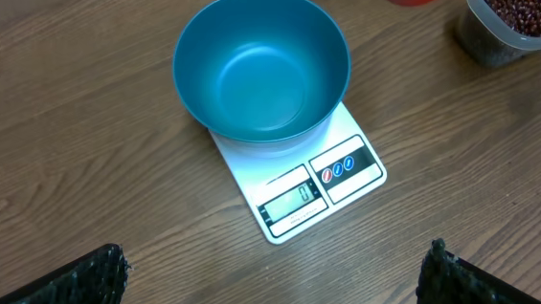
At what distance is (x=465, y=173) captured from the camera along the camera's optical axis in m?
0.358

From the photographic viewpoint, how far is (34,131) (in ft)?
1.268

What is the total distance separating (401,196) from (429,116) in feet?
0.367

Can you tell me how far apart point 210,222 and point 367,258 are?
175mm

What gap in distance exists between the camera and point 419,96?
0.392 m

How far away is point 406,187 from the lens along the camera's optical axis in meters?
0.355

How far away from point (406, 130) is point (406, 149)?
0.025 metres

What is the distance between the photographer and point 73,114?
1.289 ft

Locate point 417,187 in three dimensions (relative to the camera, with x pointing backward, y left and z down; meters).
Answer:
(-0.354, -0.171, 0.041)

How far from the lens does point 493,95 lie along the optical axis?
390mm

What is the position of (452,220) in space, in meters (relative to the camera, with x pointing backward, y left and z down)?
(-0.341, -0.204, 0.077)

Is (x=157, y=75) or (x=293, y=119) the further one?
(x=157, y=75)

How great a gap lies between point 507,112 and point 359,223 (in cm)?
24.1

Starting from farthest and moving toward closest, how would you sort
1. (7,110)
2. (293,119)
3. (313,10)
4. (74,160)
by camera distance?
(7,110) → (74,160) → (293,119) → (313,10)

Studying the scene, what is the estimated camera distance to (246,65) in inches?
14.15

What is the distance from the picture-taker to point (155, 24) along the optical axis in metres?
0.436

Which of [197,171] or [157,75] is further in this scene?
[157,75]

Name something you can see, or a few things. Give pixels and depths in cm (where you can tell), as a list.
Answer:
- display (291, 199): 33.4 cm
- clear tub (488, 42)
